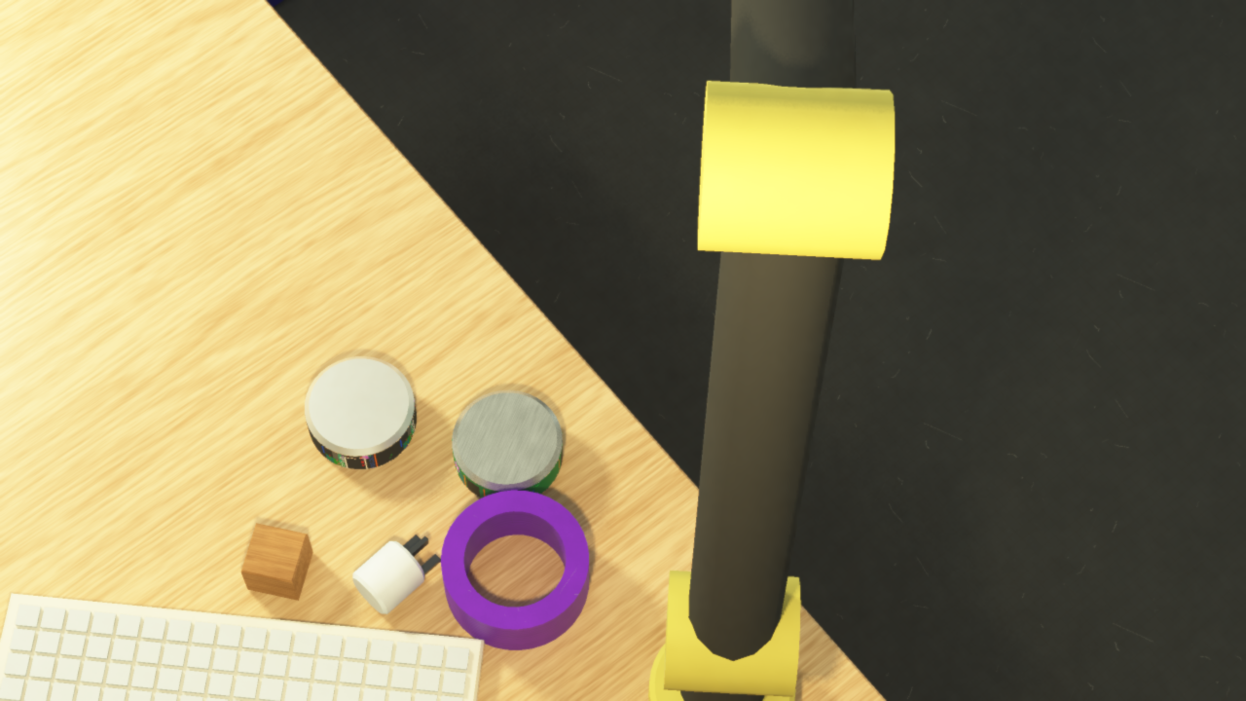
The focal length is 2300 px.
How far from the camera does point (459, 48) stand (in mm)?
2883

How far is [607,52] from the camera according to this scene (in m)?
2.882

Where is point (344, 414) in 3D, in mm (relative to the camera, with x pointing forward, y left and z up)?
(1769, 215, -49)

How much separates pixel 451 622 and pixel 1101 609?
106.7cm

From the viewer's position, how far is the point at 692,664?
60.55 inches

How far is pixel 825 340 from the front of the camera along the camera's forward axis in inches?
47.97

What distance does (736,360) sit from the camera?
4.000 ft

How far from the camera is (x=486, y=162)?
2.810 metres

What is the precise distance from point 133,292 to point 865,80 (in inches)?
49.84

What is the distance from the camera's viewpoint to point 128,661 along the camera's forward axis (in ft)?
5.583

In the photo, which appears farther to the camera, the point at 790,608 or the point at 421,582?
the point at 421,582

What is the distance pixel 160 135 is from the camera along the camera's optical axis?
191.8cm

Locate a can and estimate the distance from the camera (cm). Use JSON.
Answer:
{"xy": [360, 413], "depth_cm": 177.0}

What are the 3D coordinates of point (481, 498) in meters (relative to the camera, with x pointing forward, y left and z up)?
(1.772, 0.109, -0.114)

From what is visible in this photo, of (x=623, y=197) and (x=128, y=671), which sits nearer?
(x=128, y=671)

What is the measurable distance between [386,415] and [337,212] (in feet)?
0.683

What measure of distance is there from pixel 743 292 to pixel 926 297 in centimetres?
160.1

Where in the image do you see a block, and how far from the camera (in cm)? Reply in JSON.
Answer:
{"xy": [276, 562], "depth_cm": 171.0}
